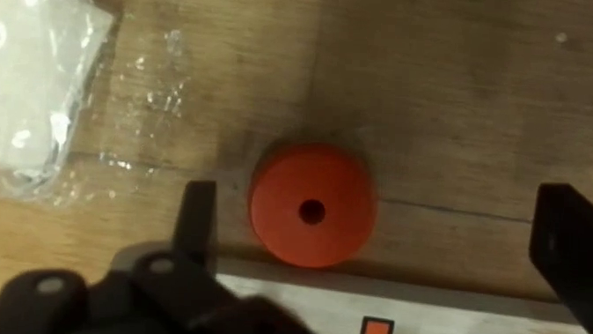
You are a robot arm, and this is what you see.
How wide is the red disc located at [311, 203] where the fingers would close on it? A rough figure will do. 0.04 m.
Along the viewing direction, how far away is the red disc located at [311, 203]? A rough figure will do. 0.18 m.
